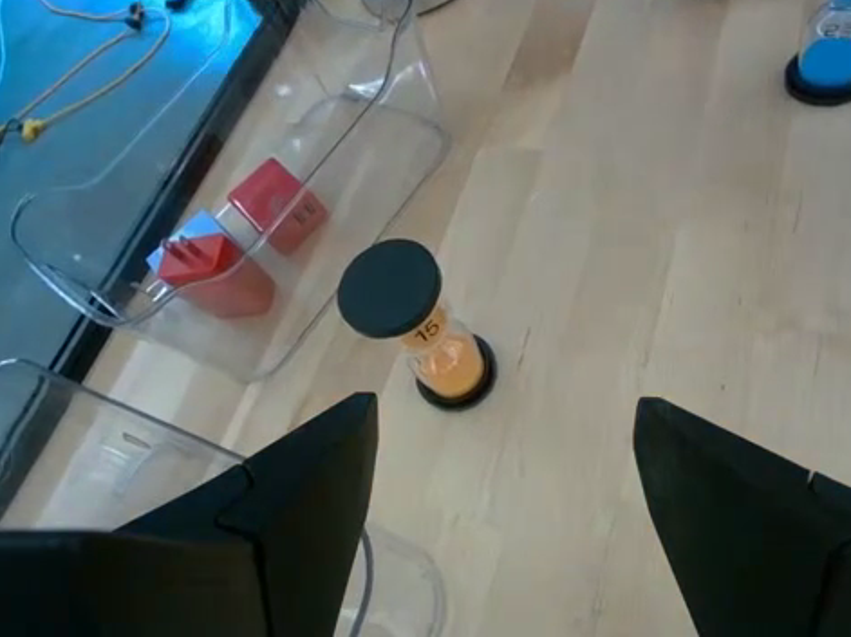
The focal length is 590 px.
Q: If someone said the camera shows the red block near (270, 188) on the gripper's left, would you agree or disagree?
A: Agree
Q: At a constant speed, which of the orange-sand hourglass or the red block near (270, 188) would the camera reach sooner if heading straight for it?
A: The orange-sand hourglass
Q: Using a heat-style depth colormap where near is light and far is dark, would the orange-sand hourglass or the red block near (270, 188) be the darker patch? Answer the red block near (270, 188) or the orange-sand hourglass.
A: The red block
